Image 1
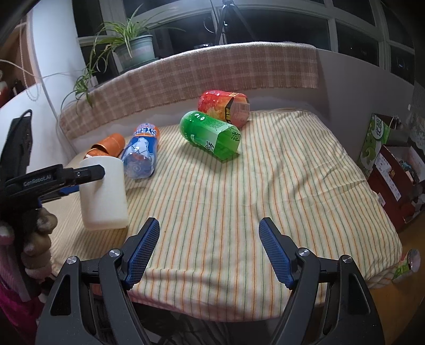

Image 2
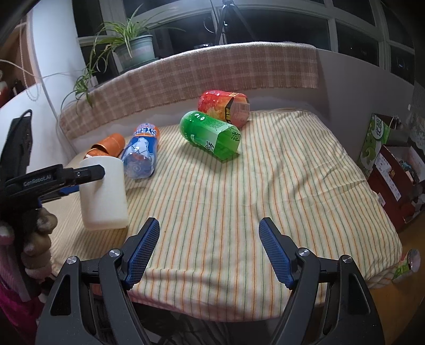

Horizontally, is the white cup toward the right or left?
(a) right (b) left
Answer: (b)
